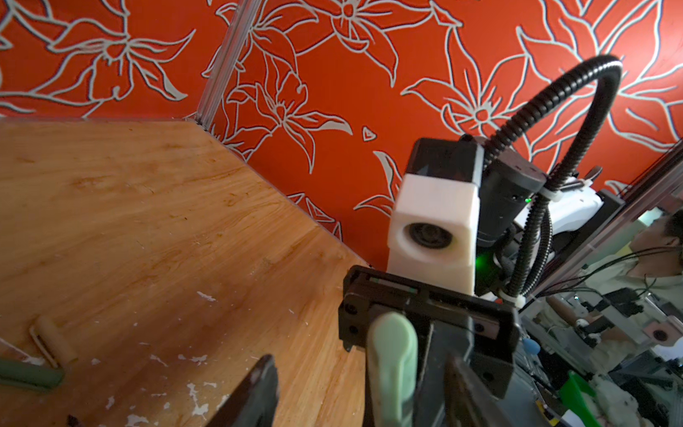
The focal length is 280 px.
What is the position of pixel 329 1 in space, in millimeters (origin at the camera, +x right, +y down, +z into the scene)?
(-29, -487, 685)

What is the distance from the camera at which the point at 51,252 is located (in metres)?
0.359

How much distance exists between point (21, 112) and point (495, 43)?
0.901m

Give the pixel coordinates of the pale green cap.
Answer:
(393,382)

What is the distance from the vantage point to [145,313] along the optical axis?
0.367 metres

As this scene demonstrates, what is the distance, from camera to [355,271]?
0.197 metres

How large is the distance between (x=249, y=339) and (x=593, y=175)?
0.723 metres

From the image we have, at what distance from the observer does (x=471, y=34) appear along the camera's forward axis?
2.009 feet

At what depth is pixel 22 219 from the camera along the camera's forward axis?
1.208ft

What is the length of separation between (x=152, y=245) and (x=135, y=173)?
0.174 meters

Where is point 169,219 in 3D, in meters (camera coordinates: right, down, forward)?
(-0.295, 0.010, 0.499)

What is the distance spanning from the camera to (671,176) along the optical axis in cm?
54.9

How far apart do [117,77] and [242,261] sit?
0.442 meters

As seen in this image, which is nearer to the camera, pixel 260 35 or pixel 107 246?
pixel 107 246

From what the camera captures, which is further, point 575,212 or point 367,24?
point 367,24

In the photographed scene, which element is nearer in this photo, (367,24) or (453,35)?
(453,35)

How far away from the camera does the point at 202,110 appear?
836 mm

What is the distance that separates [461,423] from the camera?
0.216 feet
